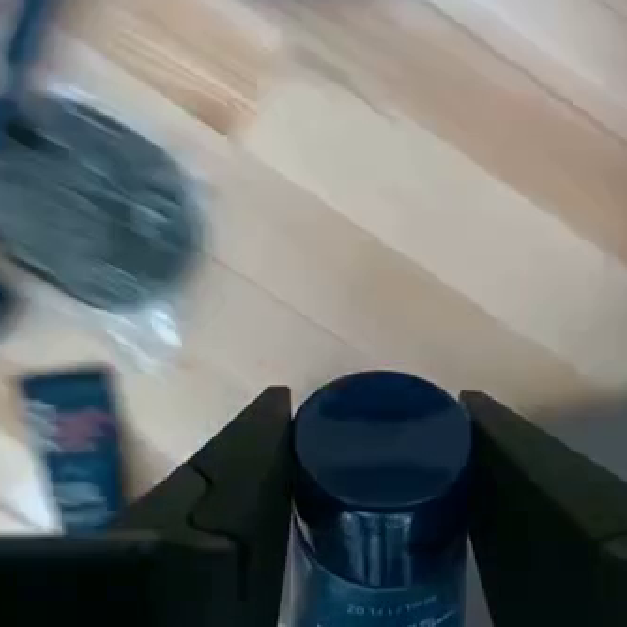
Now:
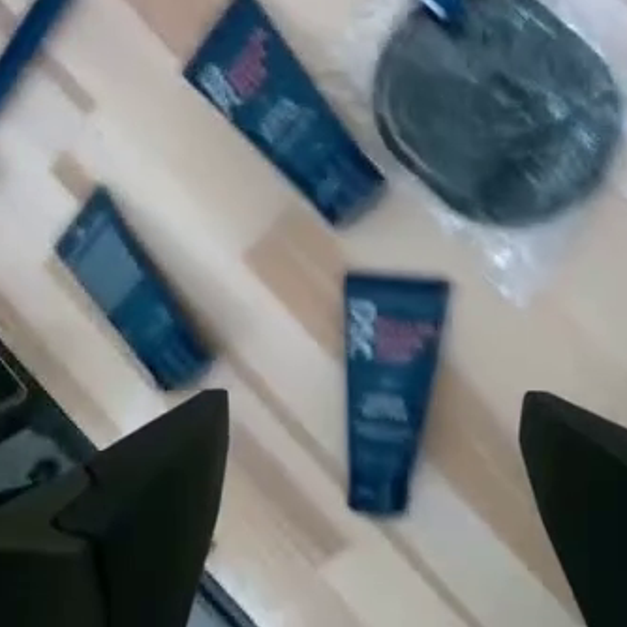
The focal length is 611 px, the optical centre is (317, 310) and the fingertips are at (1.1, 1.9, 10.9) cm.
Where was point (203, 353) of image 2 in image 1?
out of view
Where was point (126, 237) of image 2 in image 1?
out of view
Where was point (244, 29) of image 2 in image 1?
out of view
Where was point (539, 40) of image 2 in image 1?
[103, 140]
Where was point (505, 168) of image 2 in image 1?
[107, 259]
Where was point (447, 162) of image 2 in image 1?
[62, 264]
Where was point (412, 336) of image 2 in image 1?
[90, 425]
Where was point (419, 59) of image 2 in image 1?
[11, 176]
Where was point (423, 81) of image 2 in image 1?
[20, 195]
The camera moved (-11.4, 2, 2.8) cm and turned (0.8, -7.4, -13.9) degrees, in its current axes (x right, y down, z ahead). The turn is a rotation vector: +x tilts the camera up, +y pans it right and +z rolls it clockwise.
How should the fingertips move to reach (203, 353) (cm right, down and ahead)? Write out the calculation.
In image 1: out of view, so can't triangulate
Depth by eye ~ 27.5 cm
Right of the camera = (x - centre x) * depth / focal length = (203 - 317) * 27.5 / 611 = -5.1 cm
Down from the camera = (y - centre y) * depth / focal length = (353 - 310) * 27.5 / 611 = 1.9 cm
Offset = (right, down, depth) - fingertips = (-5.1, 1.9, 27.5) - (1.1, 1.9, 10.9) = (-6.2, 0.0, 16.6) cm
Between the fingers? no
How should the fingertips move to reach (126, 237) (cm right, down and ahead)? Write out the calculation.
In image 1: out of view, so can't triangulate
Depth by eye ~ 27.9 cm
Right of the camera = (x - centre x) * depth / focal length = (126 - 317) * 27.9 / 611 = -8.7 cm
Down from the camera = (y - centre y) * depth / focal length = (237 - 310) * 27.9 / 611 = -3.3 cm
Offset = (right, down, depth) - fingertips = (-8.7, -3.3, 27.9) - (1.1, 1.9, 10.9) = (-9.8, -5.2, 17.0) cm
Between the fingers? no
